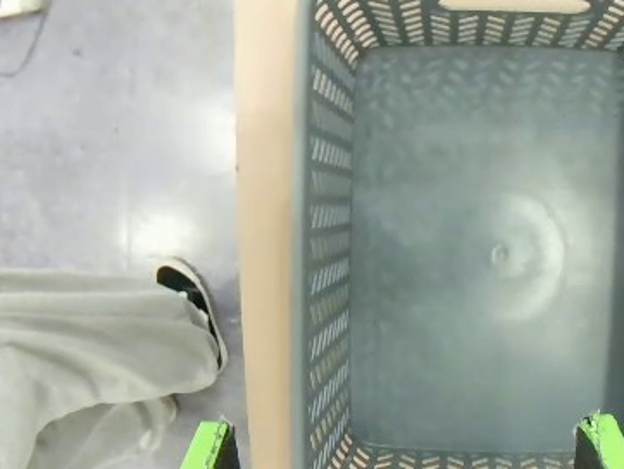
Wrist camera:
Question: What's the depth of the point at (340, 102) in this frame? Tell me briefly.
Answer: Depth: 37.6 centimeters.

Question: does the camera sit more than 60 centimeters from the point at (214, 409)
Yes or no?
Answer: yes

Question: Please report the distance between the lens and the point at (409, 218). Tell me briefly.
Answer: Looks like 40.8 centimeters.

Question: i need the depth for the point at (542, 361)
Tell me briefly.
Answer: 39.6 centimeters or so.

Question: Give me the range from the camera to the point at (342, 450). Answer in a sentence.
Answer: It's 39.5 centimeters away.

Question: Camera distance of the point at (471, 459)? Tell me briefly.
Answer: 39.9 centimeters or so.

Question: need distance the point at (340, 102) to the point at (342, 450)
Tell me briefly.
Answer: approx 22.3 centimeters

